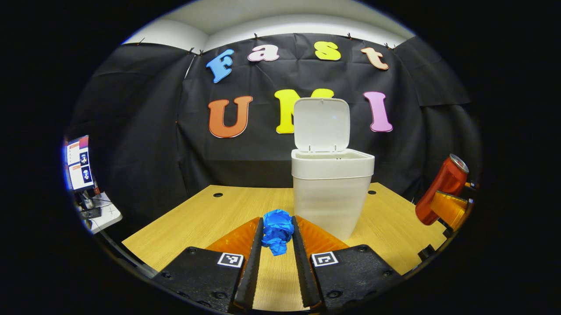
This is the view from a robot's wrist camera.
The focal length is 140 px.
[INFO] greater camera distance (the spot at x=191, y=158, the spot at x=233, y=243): the spot at x=191, y=158
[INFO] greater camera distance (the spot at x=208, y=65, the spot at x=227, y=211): the spot at x=208, y=65
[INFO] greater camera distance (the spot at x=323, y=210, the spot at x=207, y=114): the spot at x=207, y=114
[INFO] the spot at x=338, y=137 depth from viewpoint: 16 in
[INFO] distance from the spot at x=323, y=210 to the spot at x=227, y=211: 15 in
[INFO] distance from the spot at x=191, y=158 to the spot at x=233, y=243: 35 in
